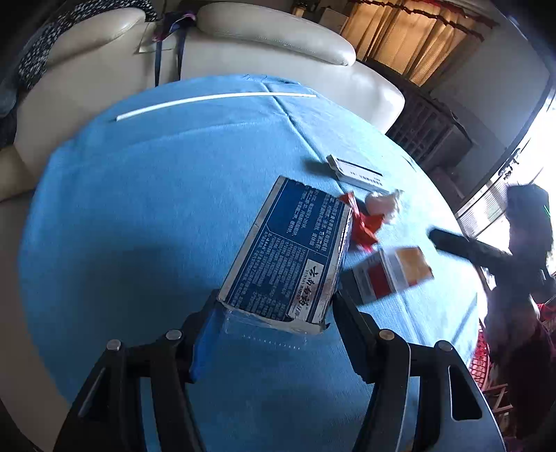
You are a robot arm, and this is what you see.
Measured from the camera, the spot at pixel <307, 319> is 9.8 cm away.
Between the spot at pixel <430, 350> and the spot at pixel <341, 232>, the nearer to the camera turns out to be the spot at pixel <430, 350>.
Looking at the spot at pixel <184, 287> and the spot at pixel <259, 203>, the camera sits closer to the spot at pixel <184, 287>.
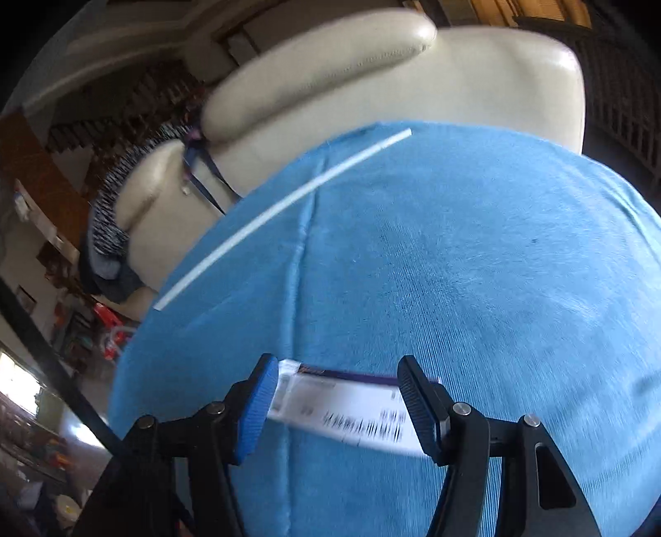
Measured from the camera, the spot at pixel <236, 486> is 15.0 cm away.
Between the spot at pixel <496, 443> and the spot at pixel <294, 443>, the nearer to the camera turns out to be the spot at pixel <496, 443>.
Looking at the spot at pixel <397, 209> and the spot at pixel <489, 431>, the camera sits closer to the spot at pixel <489, 431>.
